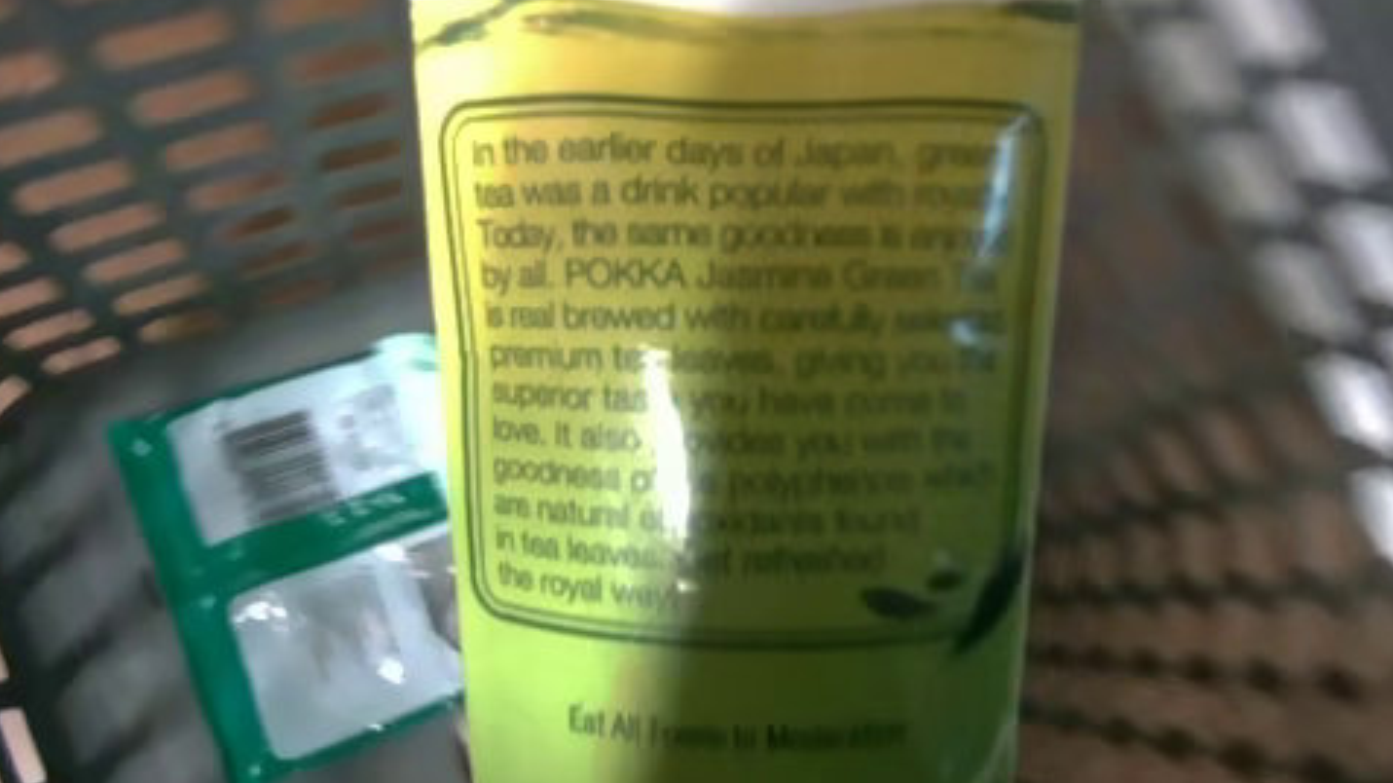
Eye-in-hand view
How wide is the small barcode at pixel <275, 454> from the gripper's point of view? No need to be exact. That'd be about 3 centimetres.
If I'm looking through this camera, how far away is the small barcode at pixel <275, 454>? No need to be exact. That's 34 centimetres.
